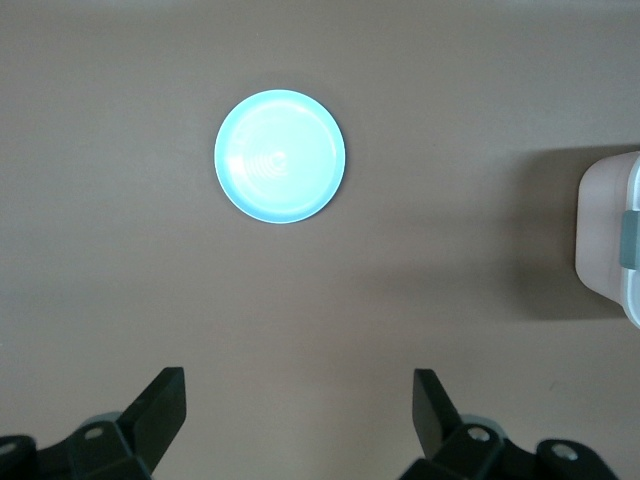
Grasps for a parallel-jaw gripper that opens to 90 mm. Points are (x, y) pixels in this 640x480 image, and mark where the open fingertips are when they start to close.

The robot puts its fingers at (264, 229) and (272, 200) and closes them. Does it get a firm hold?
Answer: Yes

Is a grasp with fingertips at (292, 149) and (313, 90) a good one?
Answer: Yes

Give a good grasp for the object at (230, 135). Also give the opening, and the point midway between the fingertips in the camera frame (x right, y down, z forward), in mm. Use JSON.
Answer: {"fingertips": [[288, 143], [315, 94]], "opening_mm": 78, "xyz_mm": [-30, -178, 551]}

